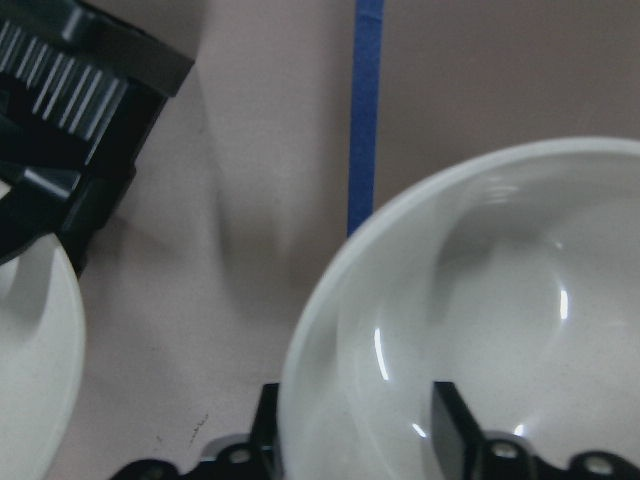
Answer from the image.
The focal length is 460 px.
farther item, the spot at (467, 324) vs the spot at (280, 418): The spot at (467, 324)
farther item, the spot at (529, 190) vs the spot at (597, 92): The spot at (597, 92)
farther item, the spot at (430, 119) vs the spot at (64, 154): The spot at (430, 119)
